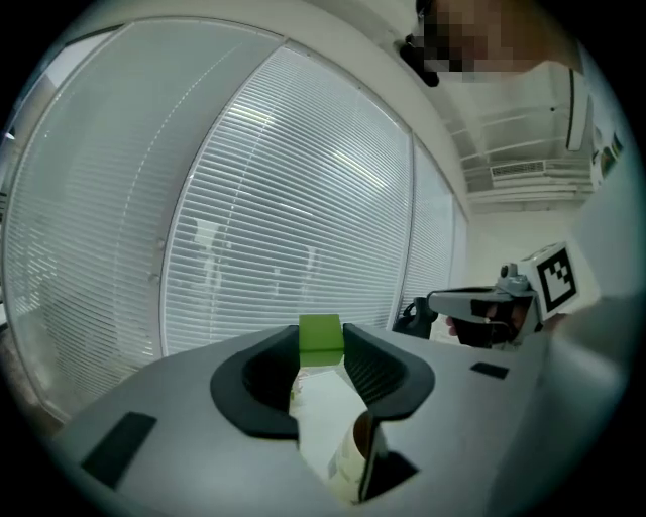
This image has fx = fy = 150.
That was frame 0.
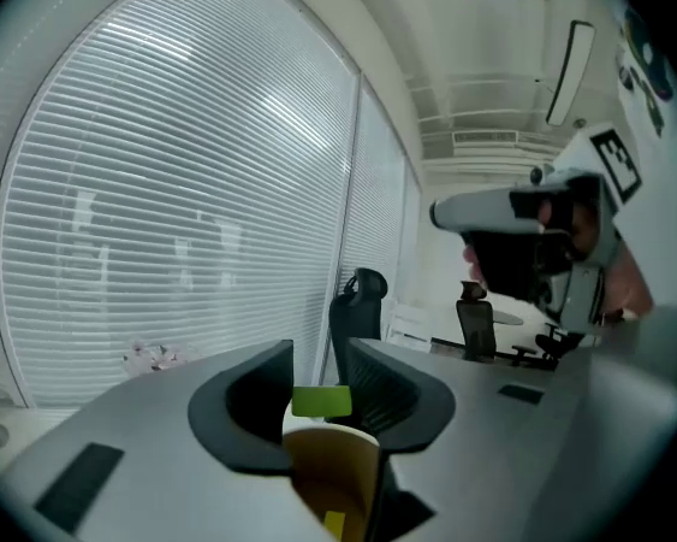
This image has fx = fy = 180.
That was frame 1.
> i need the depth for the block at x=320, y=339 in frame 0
10.8 cm
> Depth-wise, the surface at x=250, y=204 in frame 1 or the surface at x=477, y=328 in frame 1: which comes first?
the surface at x=250, y=204 in frame 1
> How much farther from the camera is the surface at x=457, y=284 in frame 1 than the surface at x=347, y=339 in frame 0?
256.7 cm
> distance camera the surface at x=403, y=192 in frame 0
85.1 cm
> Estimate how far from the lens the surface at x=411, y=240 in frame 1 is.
250.6 cm
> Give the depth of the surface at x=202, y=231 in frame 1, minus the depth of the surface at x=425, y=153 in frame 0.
-70.6 cm
